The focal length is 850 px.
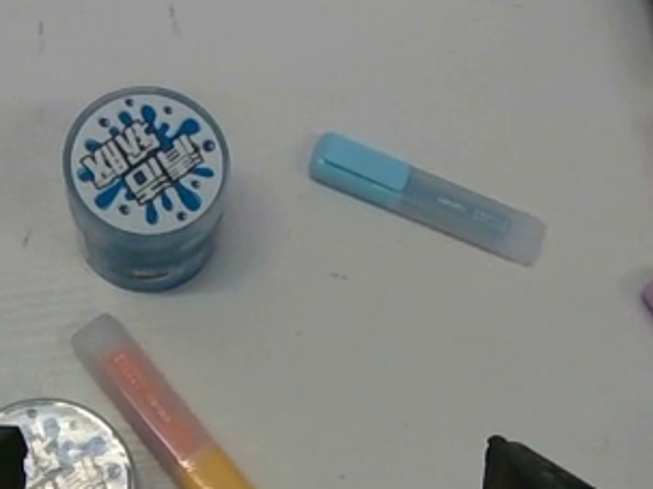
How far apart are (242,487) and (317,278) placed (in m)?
0.10

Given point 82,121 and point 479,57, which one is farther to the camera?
point 479,57

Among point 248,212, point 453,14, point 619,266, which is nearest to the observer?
point 248,212

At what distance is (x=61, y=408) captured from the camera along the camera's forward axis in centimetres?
28.8

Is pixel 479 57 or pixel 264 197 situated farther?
pixel 479 57

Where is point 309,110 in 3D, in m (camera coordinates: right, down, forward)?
(-0.009, -0.064, 0.427)

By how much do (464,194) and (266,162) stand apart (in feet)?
0.32

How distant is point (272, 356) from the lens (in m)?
0.38

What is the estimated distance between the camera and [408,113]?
43.8 centimetres

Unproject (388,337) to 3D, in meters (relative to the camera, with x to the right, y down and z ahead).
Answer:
(0.029, 0.044, 0.395)

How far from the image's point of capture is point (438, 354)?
39.7 cm

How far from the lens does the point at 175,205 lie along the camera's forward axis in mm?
323

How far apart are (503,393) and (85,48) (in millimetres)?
258

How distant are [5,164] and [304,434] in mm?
183

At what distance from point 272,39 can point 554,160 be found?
0.509ft

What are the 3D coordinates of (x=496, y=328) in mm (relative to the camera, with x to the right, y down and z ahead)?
(81, 41, 408)

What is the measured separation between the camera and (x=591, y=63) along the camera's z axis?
1.545ft

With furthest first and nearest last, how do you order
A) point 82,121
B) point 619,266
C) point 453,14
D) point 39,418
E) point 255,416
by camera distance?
1. point 453,14
2. point 619,266
3. point 255,416
4. point 82,121
5. point 39,418

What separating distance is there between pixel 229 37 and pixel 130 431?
200mm

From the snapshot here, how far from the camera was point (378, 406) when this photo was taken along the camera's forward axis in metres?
0.38

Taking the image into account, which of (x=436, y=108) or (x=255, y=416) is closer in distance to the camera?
(x=255, y=416)

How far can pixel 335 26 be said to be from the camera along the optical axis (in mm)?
447

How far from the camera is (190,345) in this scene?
1.230 ft
